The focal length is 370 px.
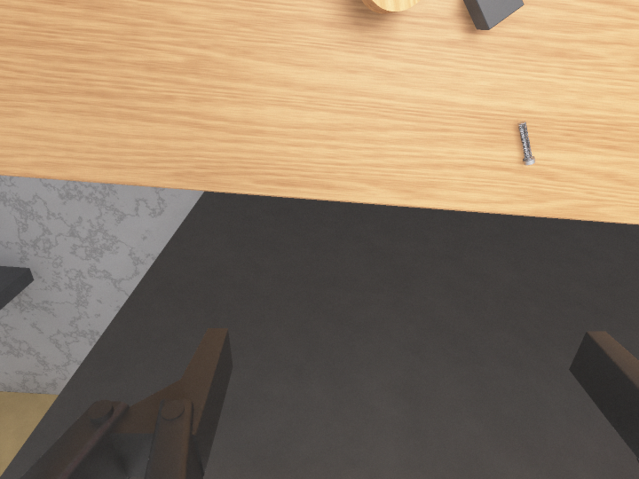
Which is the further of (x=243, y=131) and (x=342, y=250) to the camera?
(x=342, y=250)

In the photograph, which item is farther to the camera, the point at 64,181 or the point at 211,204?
the point at 64,181

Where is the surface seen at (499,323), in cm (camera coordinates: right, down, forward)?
(35.9, 16.7, 74.7)

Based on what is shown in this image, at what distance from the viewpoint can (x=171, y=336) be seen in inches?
25.49

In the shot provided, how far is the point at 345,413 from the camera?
0.545 metres

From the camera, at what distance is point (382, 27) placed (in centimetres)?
27.5

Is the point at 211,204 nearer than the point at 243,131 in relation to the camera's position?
No

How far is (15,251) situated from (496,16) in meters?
1.771

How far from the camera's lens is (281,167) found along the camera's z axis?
1.080 feet

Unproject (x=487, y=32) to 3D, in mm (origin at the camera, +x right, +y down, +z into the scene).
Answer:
(124, -153, 277)

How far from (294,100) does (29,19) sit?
20.0 cm

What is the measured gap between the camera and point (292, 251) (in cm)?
91.9

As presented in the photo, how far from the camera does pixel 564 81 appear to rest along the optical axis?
29.3 centimetres

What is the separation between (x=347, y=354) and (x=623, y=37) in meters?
0.535

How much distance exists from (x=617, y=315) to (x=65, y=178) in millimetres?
1006

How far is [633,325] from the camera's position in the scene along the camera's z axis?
774 mm

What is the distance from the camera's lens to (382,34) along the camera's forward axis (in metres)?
0.278

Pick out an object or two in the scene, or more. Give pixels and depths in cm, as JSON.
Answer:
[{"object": "block", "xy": [491, 11], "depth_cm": 24.9}, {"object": "bolt", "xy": [525, 145], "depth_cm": 31.1}]
